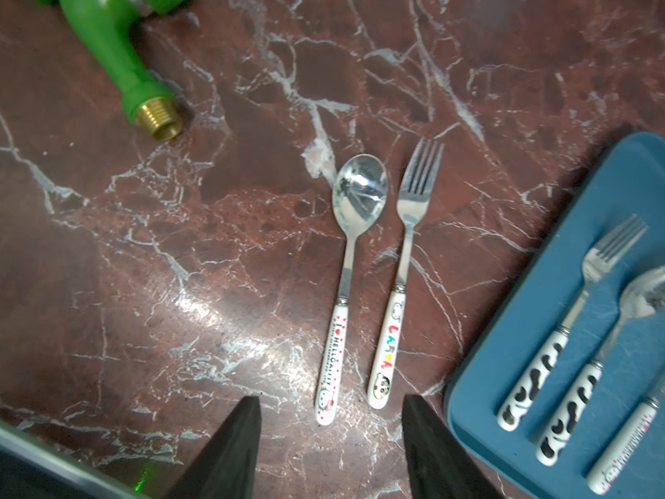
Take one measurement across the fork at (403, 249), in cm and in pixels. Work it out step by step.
True size ≈ 18.2 cm
Opposite edges: (369, 404), (427, 141)
Size in the image = sqrt((427 - 369)^2 + (404 - 141)^2) = 269 px
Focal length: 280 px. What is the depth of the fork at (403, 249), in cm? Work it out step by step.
Distance = focal length * true size / size in the image = 280 * 18.2 / 269 = 18.9 cm
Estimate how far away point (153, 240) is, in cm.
17.9
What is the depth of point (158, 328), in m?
0.185
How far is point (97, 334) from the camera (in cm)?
17.9
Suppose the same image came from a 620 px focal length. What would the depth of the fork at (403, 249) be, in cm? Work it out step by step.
Distance = focal length * true size / size in the image = 620 * 18.2 / 269 = 41.9 cm
